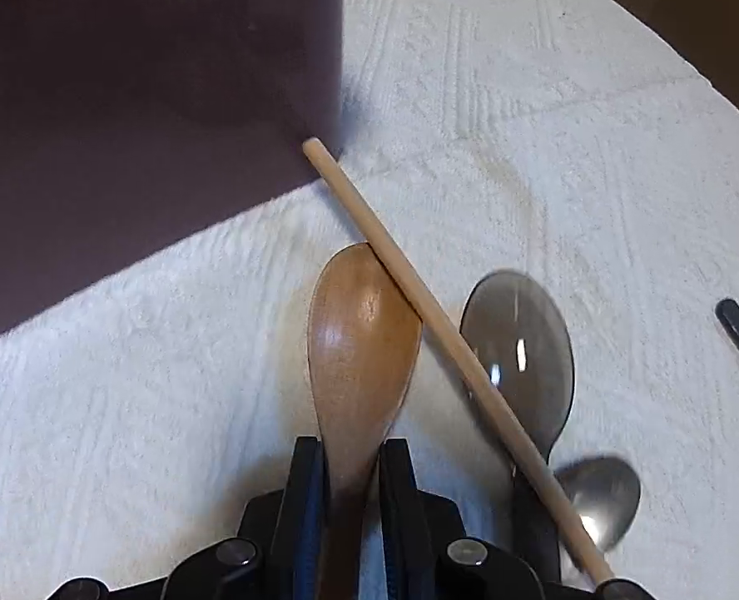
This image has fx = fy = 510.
- Between the purple utensil holder at [66, 114] and the dark translucent spoon at [519, 351], how far is it (centimeters)? Format: JSON
- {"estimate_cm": 12.8}
- Between the white towel at [607, 131] and the metal spoon at [602, 497], how far is it (centimeters)? Format: JSON
- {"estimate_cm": 14.7}
- Between the wooden chopstick at [440, 330] and the wooden spoon at [361, 330], how far is it (centimeters)? Format: JSON
- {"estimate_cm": 2.1}
- Between point [8, 45] and point [557, 141], how far is it (centimeters)? Format: JSON
- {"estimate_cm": 18.2}
- Between point [181, 507] and point [356, 30], how far is it (centimeters)? Format: JSON
- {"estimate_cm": 20.6}
- Between point [424, 69] and point [79, 88], how far is it (centimeters)? Format: JSON
- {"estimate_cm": 14.7}
- What's the distance from my viewpoint to point [181, 507] (centimeters)? Format: JSON
- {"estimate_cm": 12.0}
- the depth at the wooden chopstick at [440, 330] (centimeters)? Format: JSON
- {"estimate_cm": 13.3}
